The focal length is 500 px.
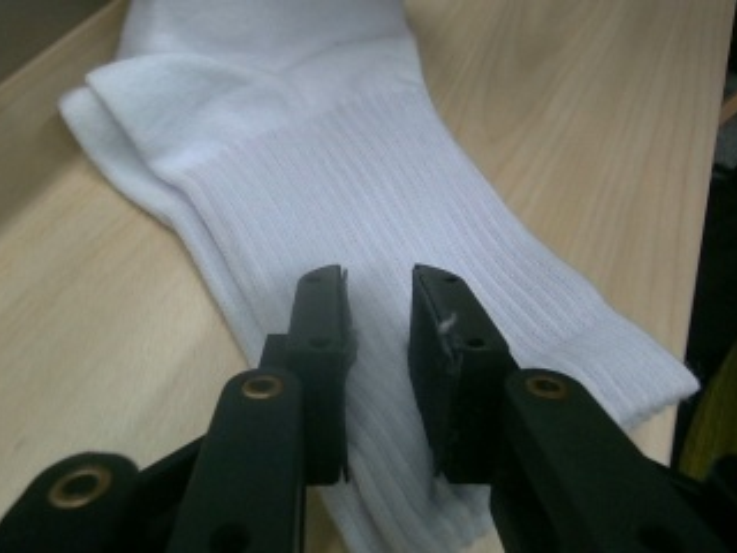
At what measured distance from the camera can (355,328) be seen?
0.098 m

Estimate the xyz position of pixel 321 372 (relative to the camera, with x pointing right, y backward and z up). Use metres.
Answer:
(-0.007, -0.072, -0.014)

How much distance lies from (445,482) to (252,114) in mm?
97

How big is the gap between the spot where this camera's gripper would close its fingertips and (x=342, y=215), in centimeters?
2.3

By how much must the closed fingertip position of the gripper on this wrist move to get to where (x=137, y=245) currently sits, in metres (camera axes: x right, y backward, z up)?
(-0.057, -0.004, 0.015)

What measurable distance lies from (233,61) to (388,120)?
1.74 inches

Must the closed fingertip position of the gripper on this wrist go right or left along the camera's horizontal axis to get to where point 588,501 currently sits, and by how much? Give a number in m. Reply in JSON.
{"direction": "right", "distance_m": 0.021}

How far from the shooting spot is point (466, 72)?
6.99 inches

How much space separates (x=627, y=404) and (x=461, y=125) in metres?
0.100

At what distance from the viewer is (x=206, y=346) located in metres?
0.109

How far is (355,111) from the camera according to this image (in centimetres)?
13.6

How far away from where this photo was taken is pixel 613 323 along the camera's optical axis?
0.112 m

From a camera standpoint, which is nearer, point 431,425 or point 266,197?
point 431,425

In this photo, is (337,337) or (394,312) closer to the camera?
(337,337)

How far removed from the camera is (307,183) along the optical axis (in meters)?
0.117

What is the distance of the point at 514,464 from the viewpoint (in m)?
0.068

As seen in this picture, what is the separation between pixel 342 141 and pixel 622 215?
92mm

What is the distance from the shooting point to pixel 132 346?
0.351ft

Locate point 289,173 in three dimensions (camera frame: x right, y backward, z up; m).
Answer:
(-0.019, -0.117, 0.024)

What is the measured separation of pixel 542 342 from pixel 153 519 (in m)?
0.080

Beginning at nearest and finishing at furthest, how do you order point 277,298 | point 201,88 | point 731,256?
point 277,298
point 201,88
point 731,256

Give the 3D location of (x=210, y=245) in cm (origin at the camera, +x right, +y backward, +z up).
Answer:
(-3.3, -10.3, 0.7)

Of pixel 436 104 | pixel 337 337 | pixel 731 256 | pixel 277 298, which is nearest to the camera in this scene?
pixel 337 337

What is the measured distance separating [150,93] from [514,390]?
9.8 cm

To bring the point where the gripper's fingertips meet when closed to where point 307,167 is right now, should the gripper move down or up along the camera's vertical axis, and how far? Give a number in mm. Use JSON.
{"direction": "up", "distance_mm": 34}

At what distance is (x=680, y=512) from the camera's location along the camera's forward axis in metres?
0.050
